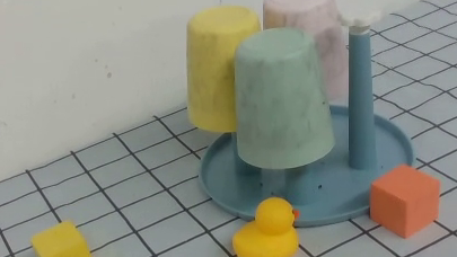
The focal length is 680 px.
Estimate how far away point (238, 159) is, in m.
0.612
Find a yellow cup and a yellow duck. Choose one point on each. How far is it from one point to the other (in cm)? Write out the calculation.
Yellow cup: at (219, 28), depth: about 52.9 cm
Yellow duck: at (266, 242), depth: about 50.1 cm
Difference in the image plane: about 16.7 cm
Depth difference = 52.9 - 50.1 = 2.8 cm
Total distance = sqrt(difference in the image plane^2 + depth difference^2) = sqrt(16.7^2 + 2.8^2) = 16.9 cm
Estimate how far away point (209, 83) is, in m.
0.549
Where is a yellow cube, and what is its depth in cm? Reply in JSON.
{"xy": [61, 248], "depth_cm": 51.0}
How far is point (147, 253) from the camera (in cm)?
54.8
